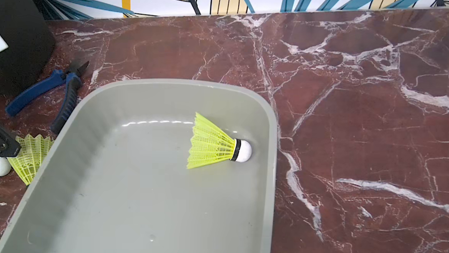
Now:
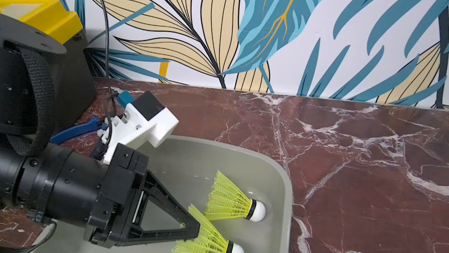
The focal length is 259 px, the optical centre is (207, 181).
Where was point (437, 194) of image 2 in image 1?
[432, 106]
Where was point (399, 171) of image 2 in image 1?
[393, 86]
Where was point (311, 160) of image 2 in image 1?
[298, 87]
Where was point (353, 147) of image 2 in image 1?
[343, 65]
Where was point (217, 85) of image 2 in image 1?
[190, 12]
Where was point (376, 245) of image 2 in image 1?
[367, 169]
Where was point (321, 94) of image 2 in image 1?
[308, 7]
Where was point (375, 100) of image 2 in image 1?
[369, 6]
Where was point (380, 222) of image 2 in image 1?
[372, 145]
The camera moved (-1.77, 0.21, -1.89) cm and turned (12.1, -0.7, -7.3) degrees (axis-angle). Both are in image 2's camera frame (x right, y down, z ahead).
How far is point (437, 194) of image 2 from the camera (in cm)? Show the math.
Same point in image 1: (432, 106)
Lens distortion: small, but non-square pixels can throw off triangulation
Estimated depth ≈ 36.5 cm
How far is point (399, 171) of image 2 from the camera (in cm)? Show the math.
Same point in image 1: (393, 86)
Lens distortion: small, but non-square pixels can throw off triangulation
Estimated depth ≈ 39.7 cm
